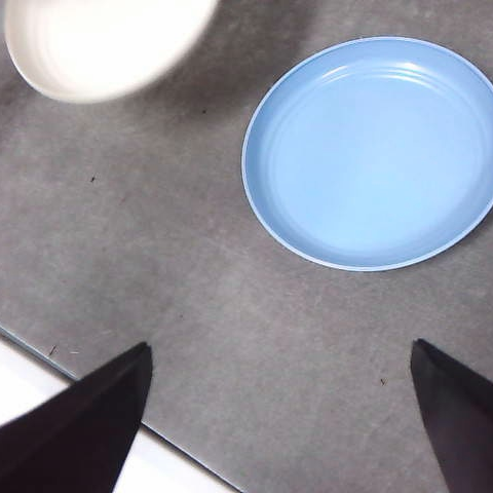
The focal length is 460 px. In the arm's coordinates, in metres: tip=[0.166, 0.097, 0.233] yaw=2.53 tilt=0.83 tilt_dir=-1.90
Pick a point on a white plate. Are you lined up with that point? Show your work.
White plate: at (99, 41)
Spot straight below the gripper: (371, 413)
Gap right in the image ≈ -0.226 m
Gap up in the image ≈ 0.330 m
Image right, in the arm's axes = (cos(yaw), sin(yaw)) = (cos(2.53), sin(2.53)) = (-0.819, 0.574)
Image up, in the arm's axes = (-sin(yaw), cos(yaw)) = (-0.574, -0.819)
Move = gap right · image right + gap up · image up = -0.226 · (-0.819, 0.574) + 0.330 · (-0.574, -0.819) = (-0.004, -0.400) m
Target = tip + move = (0.166, 0.097) + (-0.004, -0.400) = (0.162, -0.303) m
Distance to move = √((-0.004)² + (-0.400)²) = 0.400 m
Lined up (within 0.02 m)? 0.400 ≥ 0.02, so no
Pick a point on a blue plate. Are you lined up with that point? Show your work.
Blue plate: at (376, 149)
Spot straight below the gripper: (371, 413)
Gap right in the image ≈ 0.019 m
Gap up in the image ≈ 0.197 m
Image right, in the arm's axes = (cos(yaw), sin(yaw)) = (cos(2.53), sin(2.53)) = (-0.819, 0.574)
Image up, in the arm's axes = (-sin(yaw), cos(yaw)) = (-0.574, -0.819)
Move = gap right · image right + gap up · image up = 0.019 · (-0.819, 0.574) + 0.197 · (-0.574, -0.819) = (-0.129, -0.150) m
Target = tip + move = (0.166, 0.097) + (-0.129, -0.150) = (0.037, -0.053) m
Distance to move = √((-0.129)² + (-0.150)²) = 0.198 m
Lined up (within 0.02 m)? 0.198 ≥ 0.02, so no
